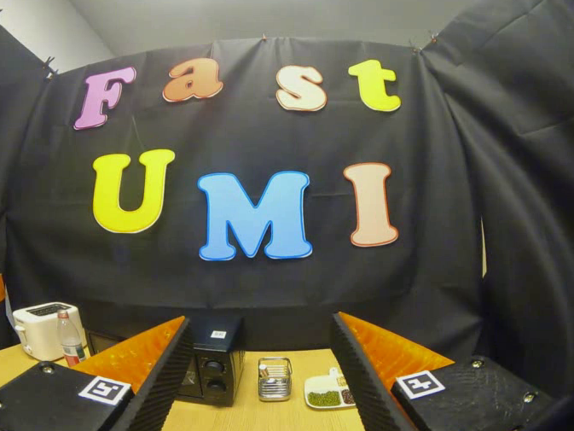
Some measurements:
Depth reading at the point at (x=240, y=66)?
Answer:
approximately 92.5 centimetres
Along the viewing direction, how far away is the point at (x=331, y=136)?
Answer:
approximately 89.9 centimetres
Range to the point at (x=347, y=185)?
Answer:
approximately 87.8 centimetres
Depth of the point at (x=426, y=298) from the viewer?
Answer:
approximately 81.7 centimetres
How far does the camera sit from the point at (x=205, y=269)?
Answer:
approximately 82.4 centimetres
